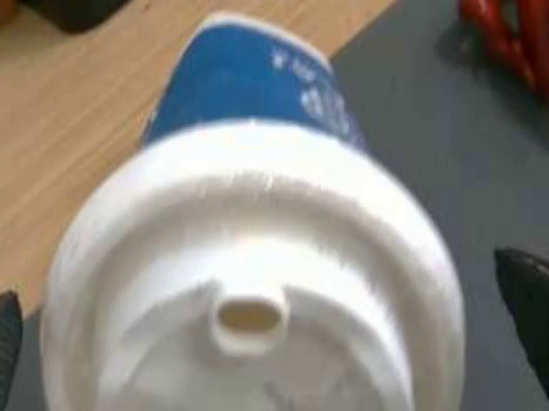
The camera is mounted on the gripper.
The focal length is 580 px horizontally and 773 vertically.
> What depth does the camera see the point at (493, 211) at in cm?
That's 21.9 cm.
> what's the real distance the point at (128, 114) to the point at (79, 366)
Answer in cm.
I'd say 18.1 cm.
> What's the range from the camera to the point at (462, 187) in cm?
I'd say 22.7 cm.
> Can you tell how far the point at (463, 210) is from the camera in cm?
Around 22.1 cm.
